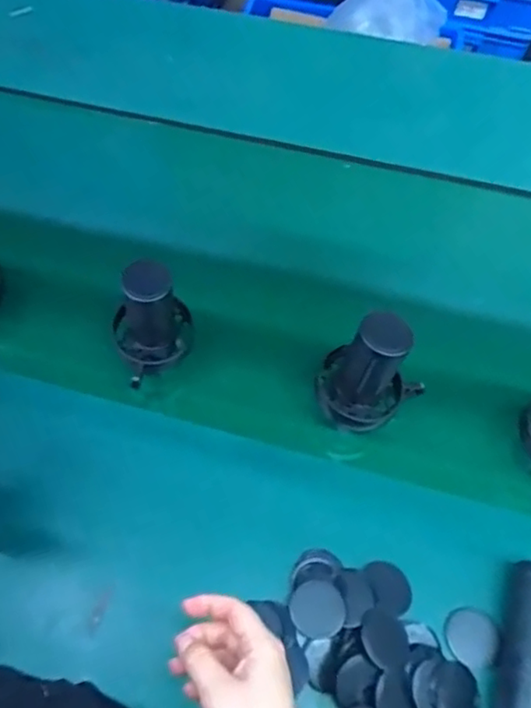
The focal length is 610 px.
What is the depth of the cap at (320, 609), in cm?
57.9
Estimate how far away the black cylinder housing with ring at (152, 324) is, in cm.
67.7
